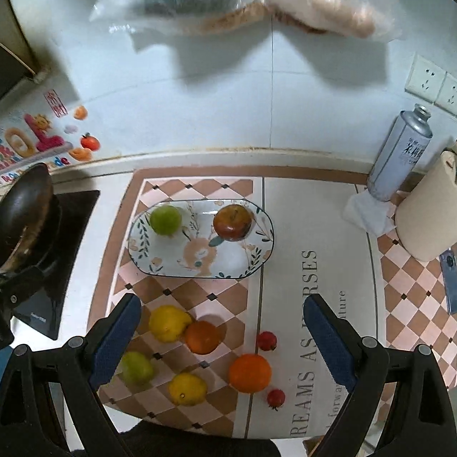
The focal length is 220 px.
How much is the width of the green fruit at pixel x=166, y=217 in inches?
Roughly 2.4 inches.
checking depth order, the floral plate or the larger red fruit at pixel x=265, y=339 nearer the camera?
It looks like the larger red fruit is nearer.
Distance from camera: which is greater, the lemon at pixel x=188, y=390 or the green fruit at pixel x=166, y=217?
The green fruit is further away.
